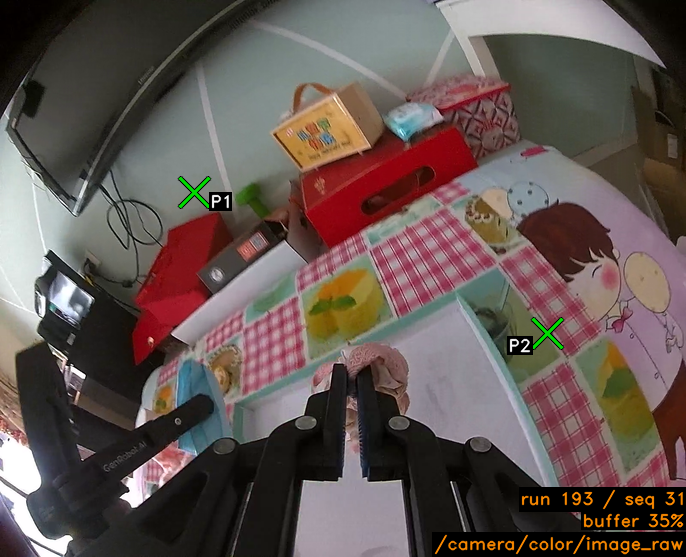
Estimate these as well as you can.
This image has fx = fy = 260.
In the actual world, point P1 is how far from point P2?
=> 82.7cm
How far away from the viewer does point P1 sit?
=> 61.6cm
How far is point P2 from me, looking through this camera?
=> 17.9cm
